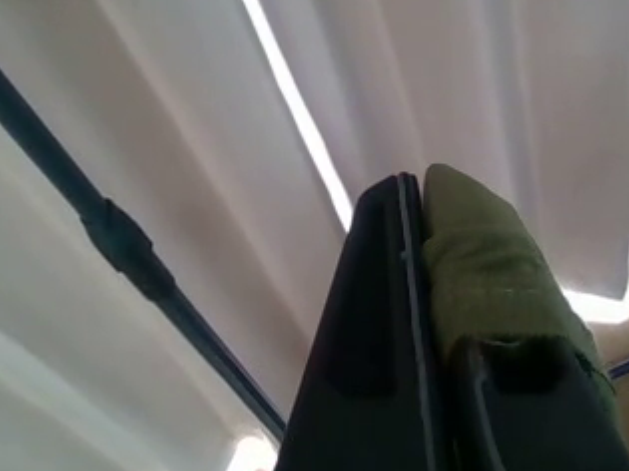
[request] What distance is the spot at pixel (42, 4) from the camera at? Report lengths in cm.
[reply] 47.9 cm
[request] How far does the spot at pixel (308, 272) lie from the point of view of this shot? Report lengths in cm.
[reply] 79.2 cm
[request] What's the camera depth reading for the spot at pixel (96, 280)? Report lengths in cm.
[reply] 72.9 cm
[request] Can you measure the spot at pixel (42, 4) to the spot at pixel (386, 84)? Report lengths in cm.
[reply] 29.8 cm
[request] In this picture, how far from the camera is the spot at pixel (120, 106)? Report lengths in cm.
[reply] 56.5 cm
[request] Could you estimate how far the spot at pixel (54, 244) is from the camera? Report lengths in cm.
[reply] 67.1 cm
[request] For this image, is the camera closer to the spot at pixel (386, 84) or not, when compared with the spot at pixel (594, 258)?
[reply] yes
